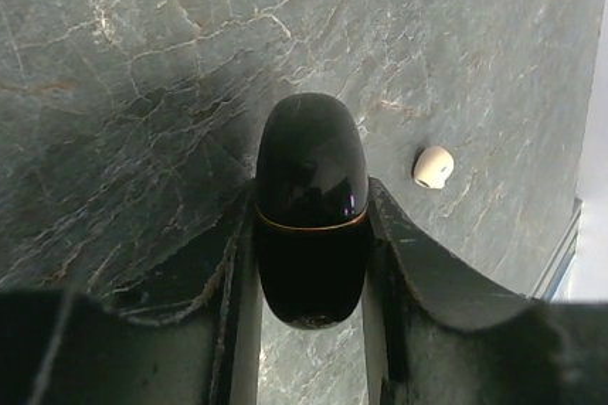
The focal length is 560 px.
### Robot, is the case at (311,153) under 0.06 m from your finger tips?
yes

